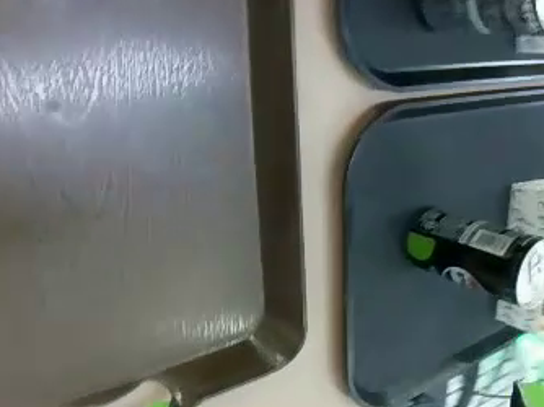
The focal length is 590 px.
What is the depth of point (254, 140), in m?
0.37
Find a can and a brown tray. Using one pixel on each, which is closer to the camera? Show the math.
Can: at (508, 264), depth ≈ 40.4 cm
Brown tray: at (52, 199), depth ≈ 29.7 cm
Depths: 29.7 < 40.4
Closer: brown tray
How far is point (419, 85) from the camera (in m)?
0.44
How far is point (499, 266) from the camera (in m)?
0.41
